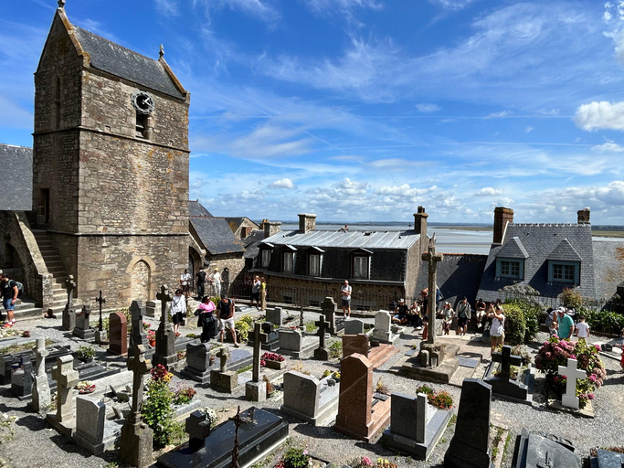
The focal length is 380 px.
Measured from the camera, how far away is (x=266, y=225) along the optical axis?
32295 mm

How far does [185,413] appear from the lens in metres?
8.49

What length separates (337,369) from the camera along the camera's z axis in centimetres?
1174

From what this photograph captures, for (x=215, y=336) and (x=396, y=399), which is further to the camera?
(x=215, y=336)

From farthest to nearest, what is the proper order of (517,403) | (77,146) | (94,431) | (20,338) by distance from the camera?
(77,146)
(20,338)
(517,403)
(94,431)

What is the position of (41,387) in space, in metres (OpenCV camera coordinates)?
(-5.94, 3.37, 8.55)

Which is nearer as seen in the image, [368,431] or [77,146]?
[368,431]

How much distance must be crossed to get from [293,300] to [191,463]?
19803mm

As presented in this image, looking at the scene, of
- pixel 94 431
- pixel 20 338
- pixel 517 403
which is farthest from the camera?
pixel 20 338

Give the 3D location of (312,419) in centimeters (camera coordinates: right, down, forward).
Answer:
(2, 397, 824)

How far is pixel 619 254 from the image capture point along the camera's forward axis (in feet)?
75.9

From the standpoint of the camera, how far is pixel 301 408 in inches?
332

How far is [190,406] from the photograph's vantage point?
866 centimetres

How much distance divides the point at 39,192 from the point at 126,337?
1178 cm

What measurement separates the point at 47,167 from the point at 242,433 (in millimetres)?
18099

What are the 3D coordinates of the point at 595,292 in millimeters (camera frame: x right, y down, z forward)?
(15453, 3225, 20669)

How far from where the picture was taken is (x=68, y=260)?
59.1 feet

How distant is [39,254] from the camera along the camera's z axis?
17.9 m

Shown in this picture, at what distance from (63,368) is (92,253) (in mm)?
11839

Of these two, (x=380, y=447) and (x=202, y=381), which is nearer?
(x=380, y=447)

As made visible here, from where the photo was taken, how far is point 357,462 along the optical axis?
6.73 meters

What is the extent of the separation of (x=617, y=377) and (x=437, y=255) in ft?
20.8

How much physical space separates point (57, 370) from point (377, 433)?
21.6 feet
